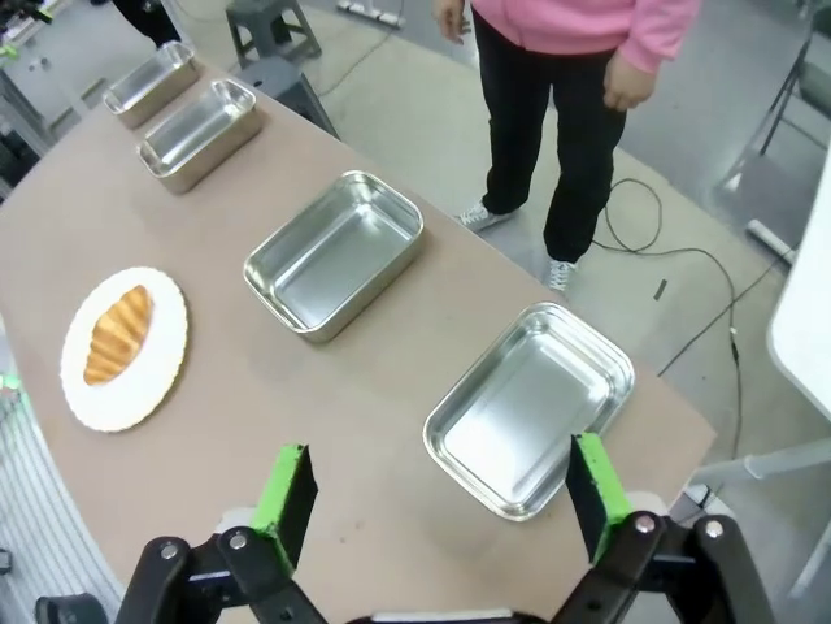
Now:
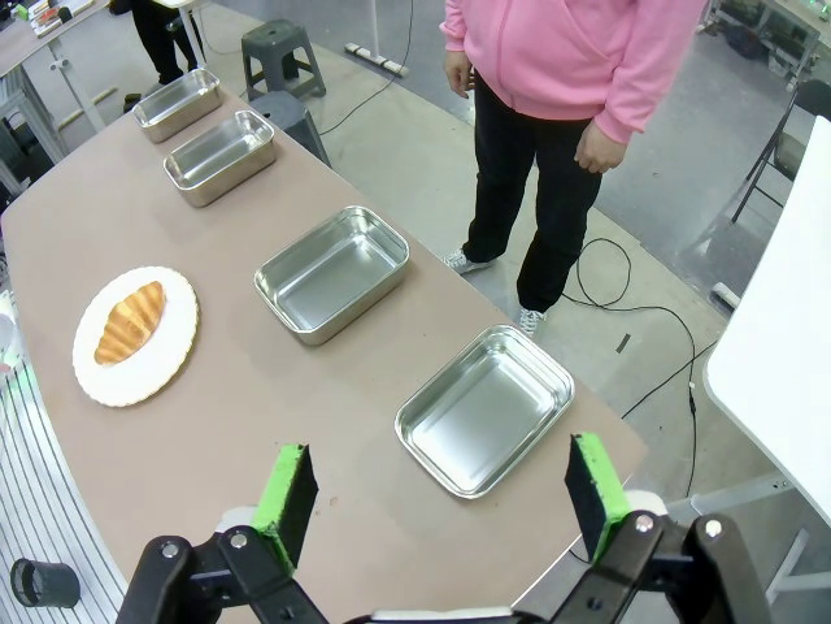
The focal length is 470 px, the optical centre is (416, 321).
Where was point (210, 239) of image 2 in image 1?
[196, 229]
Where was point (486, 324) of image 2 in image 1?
[524, 303]
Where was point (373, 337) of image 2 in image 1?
[389, 326]
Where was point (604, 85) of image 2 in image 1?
[626, 11]
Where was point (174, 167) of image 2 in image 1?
[151, 153]
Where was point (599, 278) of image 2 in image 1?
[629, 222]
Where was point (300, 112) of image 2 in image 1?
[294, 76]
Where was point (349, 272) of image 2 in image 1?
[356, 250]
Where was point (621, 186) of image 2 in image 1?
[641, 122]
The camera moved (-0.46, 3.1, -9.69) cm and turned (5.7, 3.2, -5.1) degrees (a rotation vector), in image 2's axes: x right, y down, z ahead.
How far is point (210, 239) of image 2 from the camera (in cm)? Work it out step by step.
Match in image 1: (196, 229)
Lens distortion: too large to triangulate
Estimated depth ≈ 68.2 cm
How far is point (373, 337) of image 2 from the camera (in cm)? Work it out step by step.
Match in image 1: (389, 326)
Lens distortion: small
Corrected for the turn = (389, 326) rotated by (-5.7, -3.2, 5.1) degrees = (360, 369)
Disparity in y = 369 − 337 = 32 px
Pixels from centre = 369 − 321 = 48 px
Depth = (focal length × move down − pixels from centre × move ahead) / disparity = (470 × 3.1 − 48 × (-9.69)) / 32 = (1457 − (-465.12)) / 32 = 1922.12 / 32 = 60.1 cm
